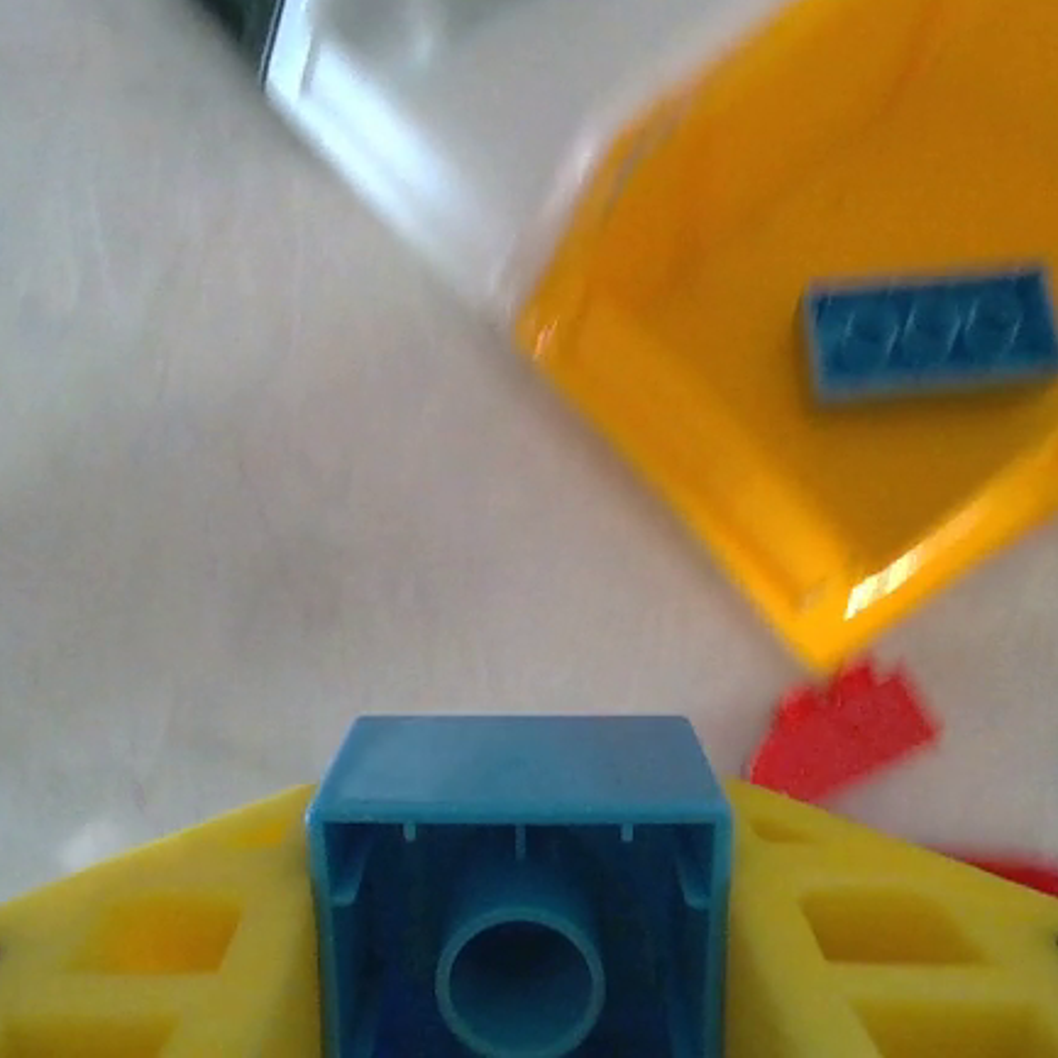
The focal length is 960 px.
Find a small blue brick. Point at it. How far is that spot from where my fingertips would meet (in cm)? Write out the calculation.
Where the fingertips would meet: at (519, 837), depth ≈ 9.3 cm
Small blue brick: at (521, 863), depth ≈ 7.7 cm
Forward = object depth - fingertip depth = 7.7 - 9.3 = -1.6 cm
Right of the fingertips ≈ 0.0 cm
Down from the fingertips ≈ -0.4 cm
Total distance = √(forward² + right² + down²) = √((-1.6)² + 0.0² + (-0.4)²) = 1.6 cm
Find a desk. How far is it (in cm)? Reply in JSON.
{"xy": [172, 448], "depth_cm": 30.2}
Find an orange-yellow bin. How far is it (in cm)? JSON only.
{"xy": [675, 389], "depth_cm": 23.7}
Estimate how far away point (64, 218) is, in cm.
33.5
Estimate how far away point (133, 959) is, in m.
0.070
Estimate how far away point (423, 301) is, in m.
0.306
